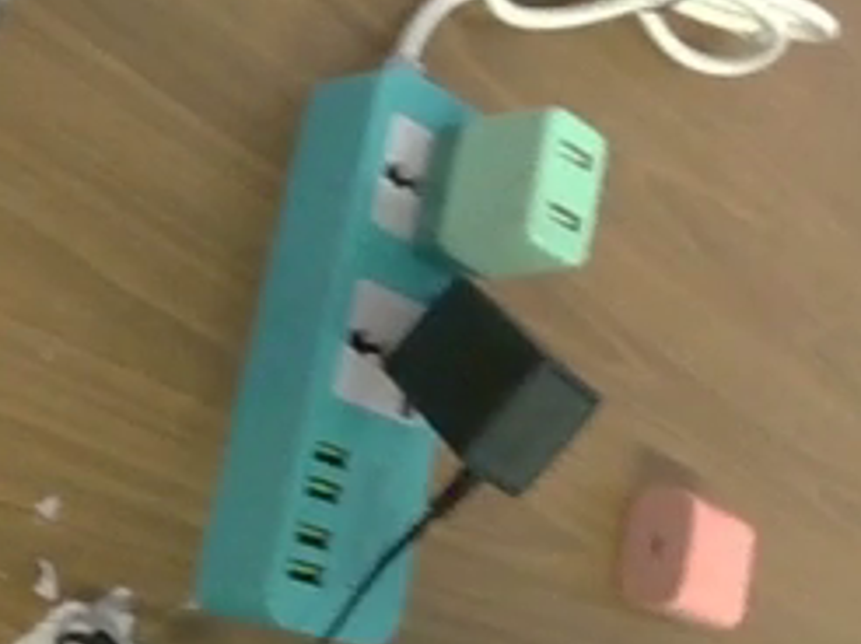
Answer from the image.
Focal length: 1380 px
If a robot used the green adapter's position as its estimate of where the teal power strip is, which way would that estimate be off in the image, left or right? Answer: right
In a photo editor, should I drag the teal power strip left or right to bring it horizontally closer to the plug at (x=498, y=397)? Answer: right
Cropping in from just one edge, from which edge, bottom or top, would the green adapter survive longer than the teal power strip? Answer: bottom
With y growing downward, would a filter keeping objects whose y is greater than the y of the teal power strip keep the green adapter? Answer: no
